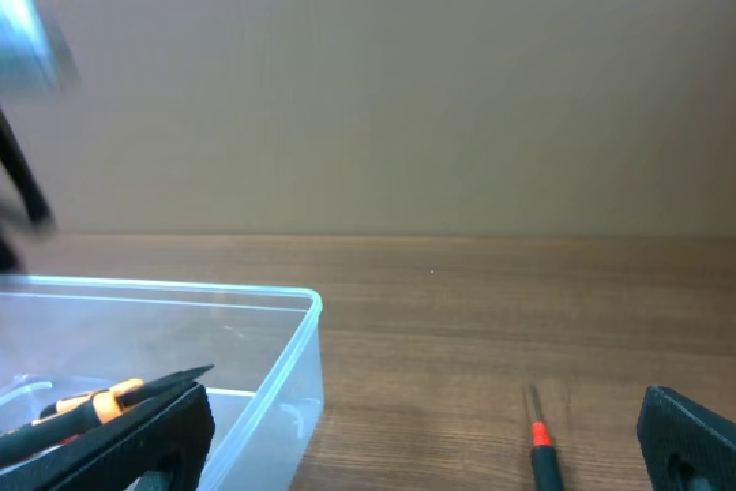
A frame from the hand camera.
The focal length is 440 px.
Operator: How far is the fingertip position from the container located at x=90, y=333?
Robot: 38.4 centimetres
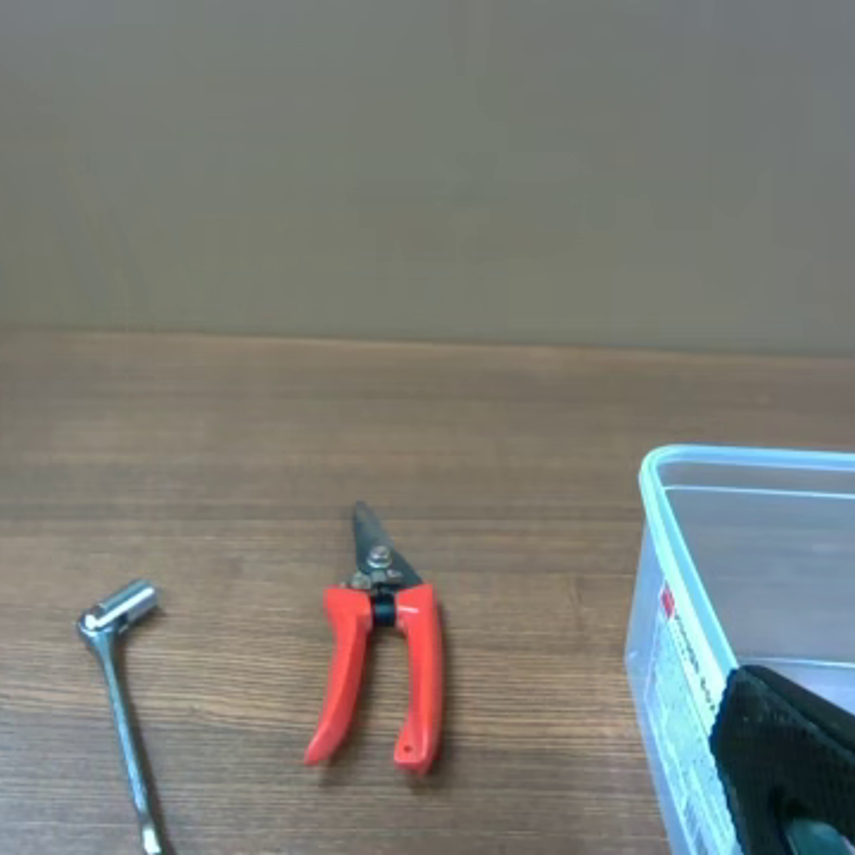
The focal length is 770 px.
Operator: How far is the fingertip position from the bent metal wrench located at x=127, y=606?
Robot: 26.9 centimetres
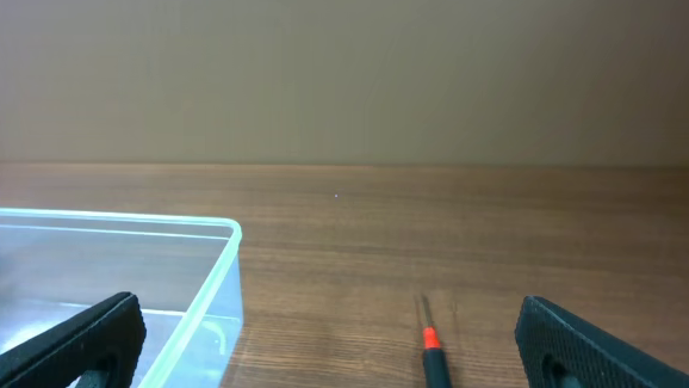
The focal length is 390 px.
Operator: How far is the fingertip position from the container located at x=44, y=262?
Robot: 38.7 centimetres
